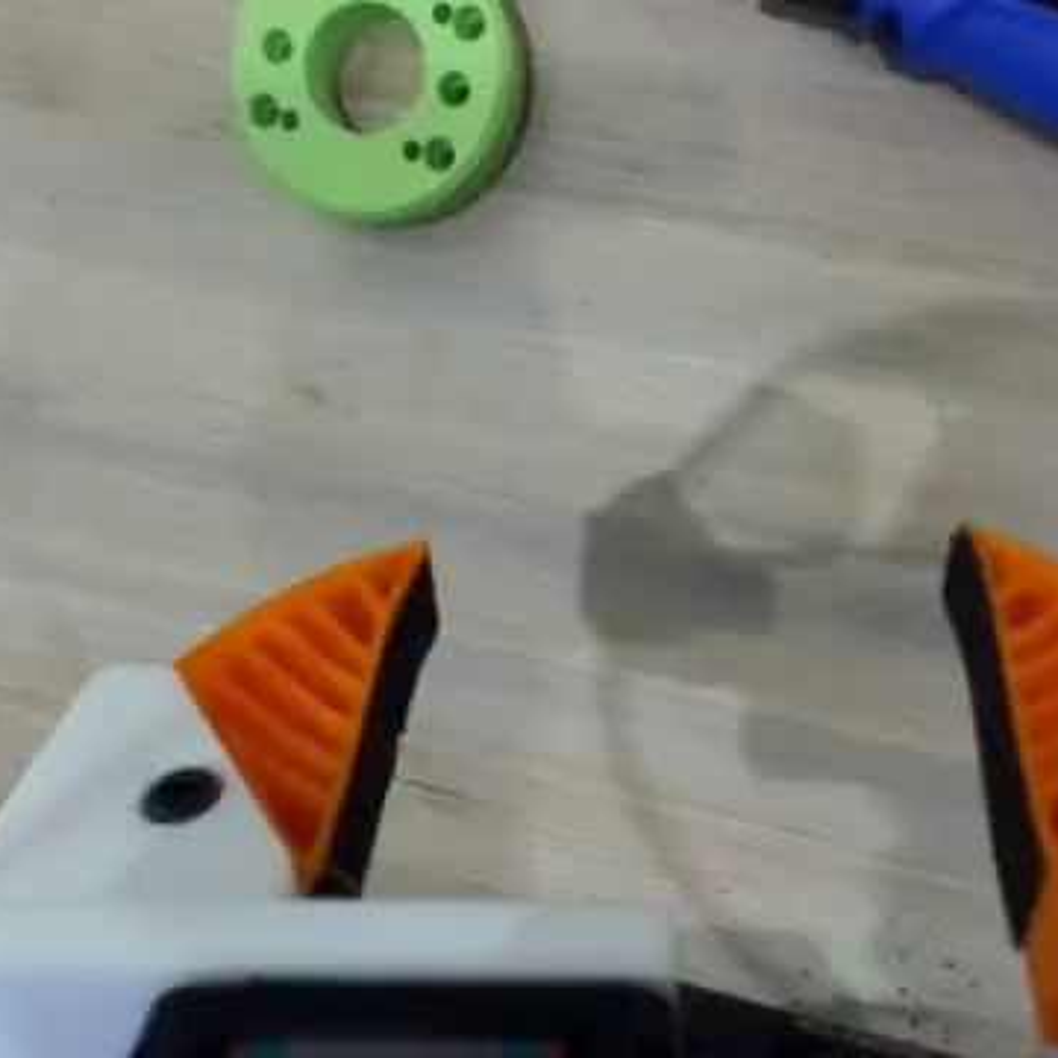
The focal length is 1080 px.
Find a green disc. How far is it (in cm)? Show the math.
Location: (398, 174)
Edge pixels: (236, 111), (521, 111)
Span in pixels = 521 − 236 = 285 px
Actual span ≈ 8.8 cm
Depth = focal length × actual span ÷ span in pixels = 1080 × 8.8 ÷ 285 = 33.3 cm
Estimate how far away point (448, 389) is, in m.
0.349
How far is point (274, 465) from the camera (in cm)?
36.3
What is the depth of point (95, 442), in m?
0.373
